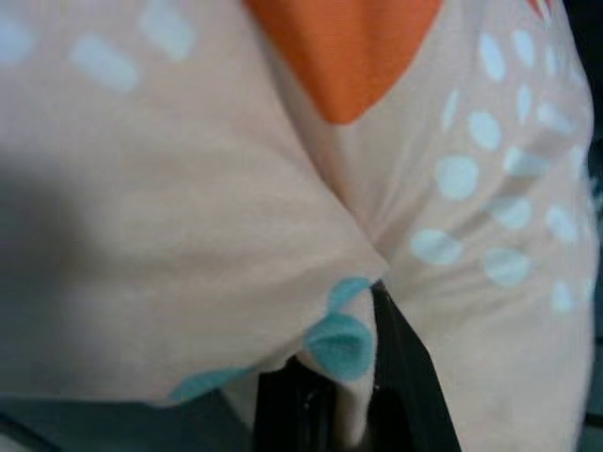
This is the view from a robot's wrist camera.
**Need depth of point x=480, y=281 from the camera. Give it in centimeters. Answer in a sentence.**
Seen from the camera, point x=480, y=281 lies at a depth of 10.8 centimeters.

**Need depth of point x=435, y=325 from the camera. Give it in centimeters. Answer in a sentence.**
Seen from the camera, point x=435, y=325 lies at a depth of 10.4 centimeters.

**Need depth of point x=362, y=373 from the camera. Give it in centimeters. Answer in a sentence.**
Seen from the camera, point x=362, y=373 lies at a depth of 6.9 centimeters.

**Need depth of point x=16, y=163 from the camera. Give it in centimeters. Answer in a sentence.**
Seen from the camera, point x=16, y=163 lies at a depth of 10.5 centimeters.

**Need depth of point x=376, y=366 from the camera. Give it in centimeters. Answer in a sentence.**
Seen from the camera, point x=376, y=366 lies at a depth of 7.0 centimeters.

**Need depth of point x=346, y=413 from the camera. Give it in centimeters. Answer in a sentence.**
Seen from the camera, point x=346, y=413 lies at a depth of 6.9 centimeters.

